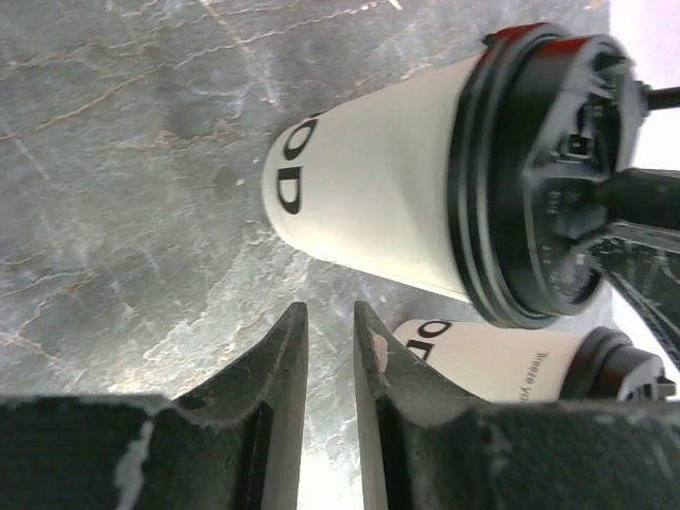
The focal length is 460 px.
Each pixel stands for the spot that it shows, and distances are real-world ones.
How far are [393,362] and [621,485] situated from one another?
2.56 inches

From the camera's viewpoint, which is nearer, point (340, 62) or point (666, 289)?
point (666, 289)

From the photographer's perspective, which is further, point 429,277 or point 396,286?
point 396,286

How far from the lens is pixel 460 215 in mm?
110

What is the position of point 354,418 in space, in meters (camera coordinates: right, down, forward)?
(0.008, 0.089, 0.250)

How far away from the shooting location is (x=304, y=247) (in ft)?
0.62

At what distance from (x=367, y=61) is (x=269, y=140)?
76 mm

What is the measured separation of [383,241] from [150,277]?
8.8cm

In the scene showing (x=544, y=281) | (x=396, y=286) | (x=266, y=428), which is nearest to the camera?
(x=266, y=428)

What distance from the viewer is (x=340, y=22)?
0.22 meters

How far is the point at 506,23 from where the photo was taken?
0.33m

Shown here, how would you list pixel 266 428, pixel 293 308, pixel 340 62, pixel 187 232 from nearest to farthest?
pixel 266 428
pixel 293 308
pixel 187 232
pixel 340 62

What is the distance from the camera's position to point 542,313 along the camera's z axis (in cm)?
13.1

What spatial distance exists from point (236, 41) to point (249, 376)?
14.6 cm

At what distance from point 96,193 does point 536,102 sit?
135 millimetres

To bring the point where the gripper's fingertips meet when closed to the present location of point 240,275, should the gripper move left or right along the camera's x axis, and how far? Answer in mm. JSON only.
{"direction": "left", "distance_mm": 38}

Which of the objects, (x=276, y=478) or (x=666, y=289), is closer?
(x=276, y=478)

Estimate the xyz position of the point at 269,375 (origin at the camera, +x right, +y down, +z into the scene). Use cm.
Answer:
(-1.4, 2.3, 8.7)

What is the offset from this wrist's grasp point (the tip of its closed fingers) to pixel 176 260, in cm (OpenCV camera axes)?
(-5.8, -1.7, 2.4)

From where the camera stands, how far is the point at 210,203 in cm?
18.1

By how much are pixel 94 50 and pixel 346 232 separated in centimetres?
10.1

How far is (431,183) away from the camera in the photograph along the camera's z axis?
0.12m

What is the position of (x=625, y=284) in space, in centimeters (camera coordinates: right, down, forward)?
(8.2, 0.8, 13.2)

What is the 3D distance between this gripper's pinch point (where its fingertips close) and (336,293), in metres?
0.08

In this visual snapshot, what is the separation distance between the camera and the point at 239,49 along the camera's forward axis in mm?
184

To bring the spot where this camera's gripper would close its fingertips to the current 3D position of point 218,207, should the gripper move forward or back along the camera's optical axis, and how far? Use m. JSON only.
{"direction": "forward", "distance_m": 0.034}

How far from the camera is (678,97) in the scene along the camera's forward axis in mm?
310
